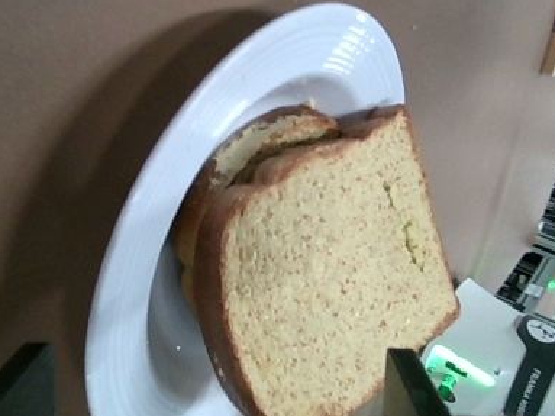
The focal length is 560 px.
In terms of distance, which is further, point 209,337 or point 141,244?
point 209,337

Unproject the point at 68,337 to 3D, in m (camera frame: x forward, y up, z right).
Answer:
(0.216, -0.049, -0.080)

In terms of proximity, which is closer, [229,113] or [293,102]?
[229,113]

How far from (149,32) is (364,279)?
5.54 inches

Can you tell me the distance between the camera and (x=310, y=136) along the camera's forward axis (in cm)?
25.6

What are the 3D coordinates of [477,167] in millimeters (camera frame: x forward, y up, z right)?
(650, 47, 228)

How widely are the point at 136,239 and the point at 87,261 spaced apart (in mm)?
41

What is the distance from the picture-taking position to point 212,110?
183 mm

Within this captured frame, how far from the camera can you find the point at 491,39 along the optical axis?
1.700 feet

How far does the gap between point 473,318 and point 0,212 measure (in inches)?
26.20

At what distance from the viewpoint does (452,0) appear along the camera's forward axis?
15.92 inches

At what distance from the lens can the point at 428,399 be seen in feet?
0.414

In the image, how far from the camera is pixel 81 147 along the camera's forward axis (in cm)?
18.5

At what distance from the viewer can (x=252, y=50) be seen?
185 mm

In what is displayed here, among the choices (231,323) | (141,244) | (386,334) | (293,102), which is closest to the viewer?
(141,244)

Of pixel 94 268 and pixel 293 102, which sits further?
pixel 293 102

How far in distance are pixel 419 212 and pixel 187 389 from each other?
0.138m

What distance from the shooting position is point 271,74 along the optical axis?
0.206m

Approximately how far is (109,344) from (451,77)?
37.1 cm

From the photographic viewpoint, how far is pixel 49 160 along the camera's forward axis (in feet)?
0.581

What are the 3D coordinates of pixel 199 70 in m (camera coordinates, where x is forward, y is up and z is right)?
(0.218, 0.054, -0.031)

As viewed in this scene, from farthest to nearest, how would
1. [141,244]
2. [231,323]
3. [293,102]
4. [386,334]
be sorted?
[386,334] → [293,102] → [231,323] → [141,244]

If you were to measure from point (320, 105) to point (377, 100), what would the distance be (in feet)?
0.126
